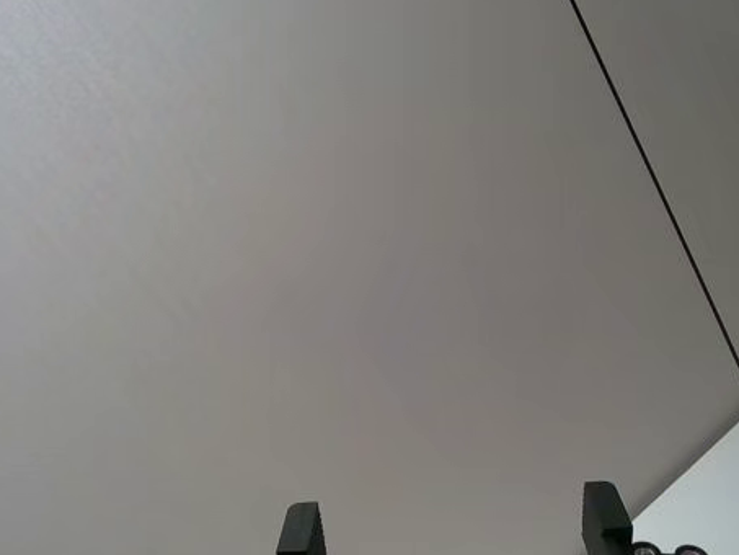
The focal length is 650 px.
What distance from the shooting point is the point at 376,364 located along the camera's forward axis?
17.38 inches

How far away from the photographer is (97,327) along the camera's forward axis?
0.39 metres

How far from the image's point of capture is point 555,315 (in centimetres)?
48.3

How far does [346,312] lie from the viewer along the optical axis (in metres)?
0.43

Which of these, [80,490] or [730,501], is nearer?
[80,490]

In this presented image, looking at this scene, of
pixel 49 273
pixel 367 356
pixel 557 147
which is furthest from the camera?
pixel 557 147

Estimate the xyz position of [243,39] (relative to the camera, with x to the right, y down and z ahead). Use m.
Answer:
(-0.077, -0.147, 0.412)

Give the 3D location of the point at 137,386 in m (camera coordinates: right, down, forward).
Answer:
(-0.138, 0.065, 0.398)

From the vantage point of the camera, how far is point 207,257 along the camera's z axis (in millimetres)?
408

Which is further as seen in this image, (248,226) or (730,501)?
(730,501)

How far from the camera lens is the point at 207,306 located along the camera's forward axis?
409mm

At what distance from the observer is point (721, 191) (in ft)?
1.73

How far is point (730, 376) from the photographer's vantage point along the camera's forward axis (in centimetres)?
53.8

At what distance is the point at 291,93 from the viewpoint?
42.1cm

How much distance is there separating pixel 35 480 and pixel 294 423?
0.15 metres

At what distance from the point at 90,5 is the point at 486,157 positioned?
26.4 cm

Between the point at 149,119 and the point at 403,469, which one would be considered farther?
the point at 403,469

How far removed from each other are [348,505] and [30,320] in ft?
0.75

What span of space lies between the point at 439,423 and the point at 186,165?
241mm

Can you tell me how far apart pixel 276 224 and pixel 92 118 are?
12.0cm

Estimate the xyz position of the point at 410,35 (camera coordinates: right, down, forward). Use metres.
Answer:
(0.028, -0.165, 0.443)

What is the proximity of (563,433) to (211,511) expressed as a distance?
0.26m

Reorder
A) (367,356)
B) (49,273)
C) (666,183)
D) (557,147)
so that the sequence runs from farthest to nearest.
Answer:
(666,183) → (557,147) → (367,356) → (49,273)
